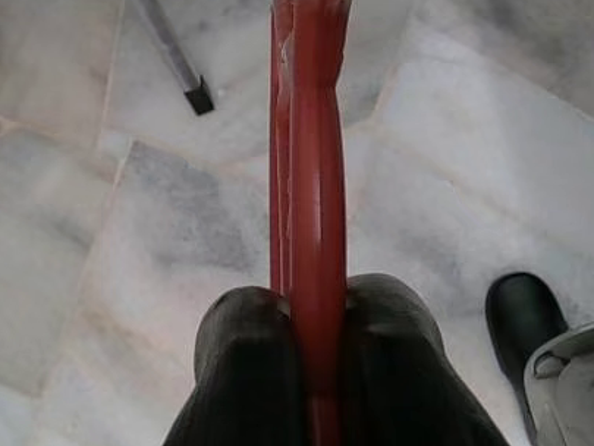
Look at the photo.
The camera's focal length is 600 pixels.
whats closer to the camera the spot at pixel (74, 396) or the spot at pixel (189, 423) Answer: spot at pixel (189, 423)
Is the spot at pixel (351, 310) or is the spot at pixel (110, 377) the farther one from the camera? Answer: spot at pixel (110, 377)
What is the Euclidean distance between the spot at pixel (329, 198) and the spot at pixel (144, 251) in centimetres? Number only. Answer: 62.5
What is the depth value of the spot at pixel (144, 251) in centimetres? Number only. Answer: 67.4
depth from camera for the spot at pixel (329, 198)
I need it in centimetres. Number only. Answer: 7.6
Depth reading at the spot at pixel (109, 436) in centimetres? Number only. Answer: 67.8
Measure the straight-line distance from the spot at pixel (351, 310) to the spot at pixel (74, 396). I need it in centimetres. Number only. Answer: 69.8
